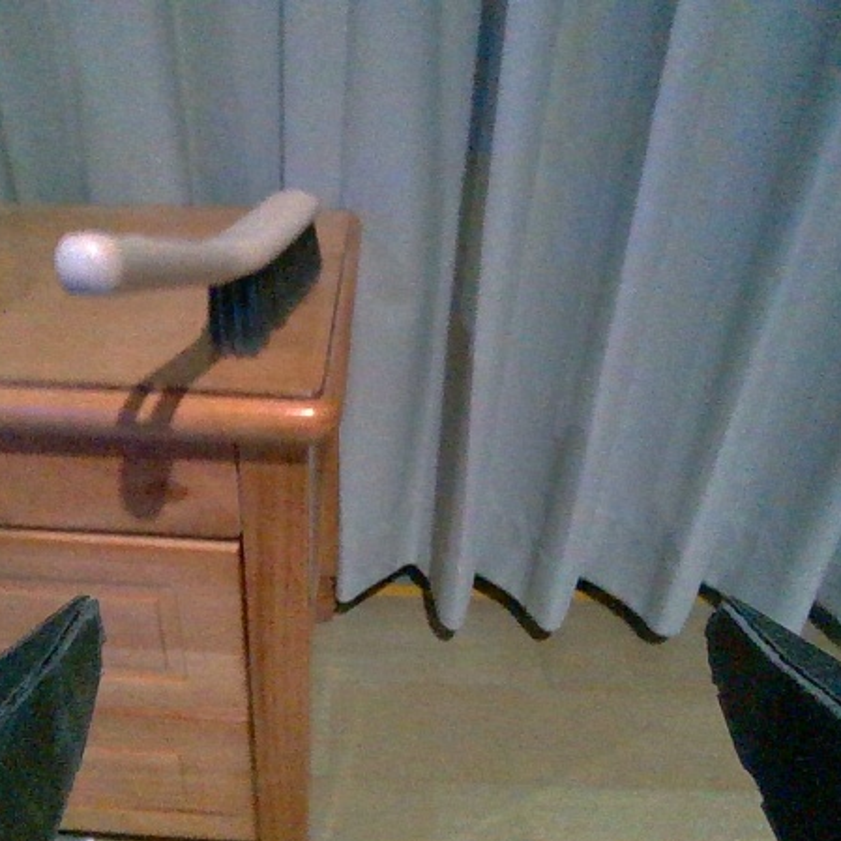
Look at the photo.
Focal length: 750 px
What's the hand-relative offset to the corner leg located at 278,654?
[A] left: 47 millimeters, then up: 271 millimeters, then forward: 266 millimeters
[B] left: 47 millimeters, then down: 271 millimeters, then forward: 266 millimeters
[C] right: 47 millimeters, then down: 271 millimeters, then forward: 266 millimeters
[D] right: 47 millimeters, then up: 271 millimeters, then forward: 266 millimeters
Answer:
B
